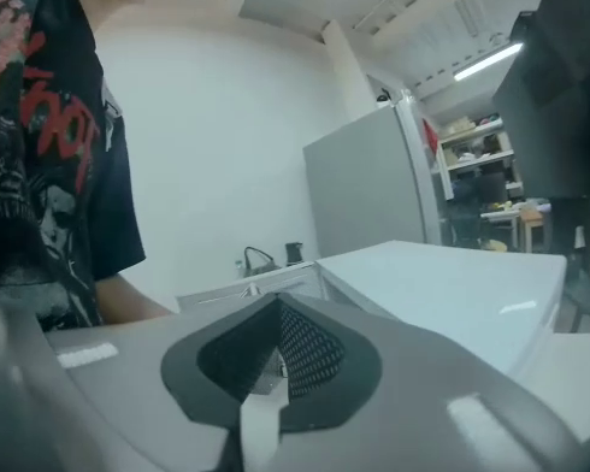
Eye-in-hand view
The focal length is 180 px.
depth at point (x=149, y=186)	24.9 inches
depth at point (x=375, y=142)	24.0 inches
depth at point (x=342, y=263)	16.9 inches
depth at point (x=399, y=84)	54.6 inches
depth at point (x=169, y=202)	26.8 inches
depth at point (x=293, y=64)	39.2 inches
